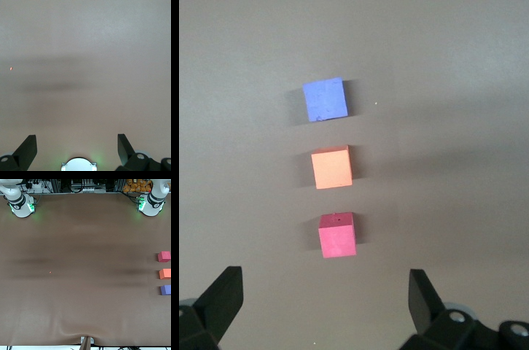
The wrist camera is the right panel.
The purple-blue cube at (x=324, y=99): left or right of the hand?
Easy: left.

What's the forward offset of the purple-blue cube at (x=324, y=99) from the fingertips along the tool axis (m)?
About 0.290 m.

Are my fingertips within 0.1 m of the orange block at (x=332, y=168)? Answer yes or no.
no

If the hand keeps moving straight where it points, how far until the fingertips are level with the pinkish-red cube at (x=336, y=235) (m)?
0.329 m from the fingertips.

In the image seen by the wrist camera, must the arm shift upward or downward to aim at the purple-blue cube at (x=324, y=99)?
The gripper should go up.

